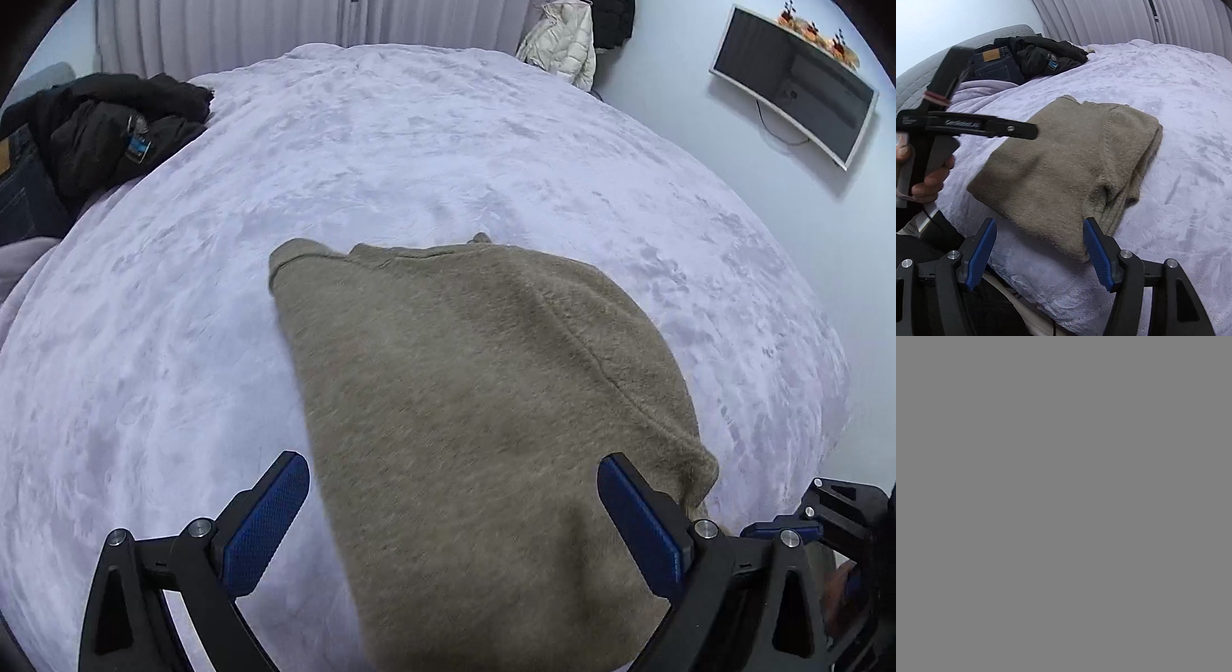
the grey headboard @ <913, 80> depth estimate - 28 inches.
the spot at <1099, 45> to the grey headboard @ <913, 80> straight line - 61 inches.
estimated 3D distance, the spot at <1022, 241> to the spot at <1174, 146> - 10 inches.
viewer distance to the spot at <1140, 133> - 8 inches.
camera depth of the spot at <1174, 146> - 9 inches.
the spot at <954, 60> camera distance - 5 inches.
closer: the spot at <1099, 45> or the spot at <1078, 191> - The spot at <1078, 191>.
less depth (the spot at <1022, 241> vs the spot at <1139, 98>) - The spot at <1022, 241>.
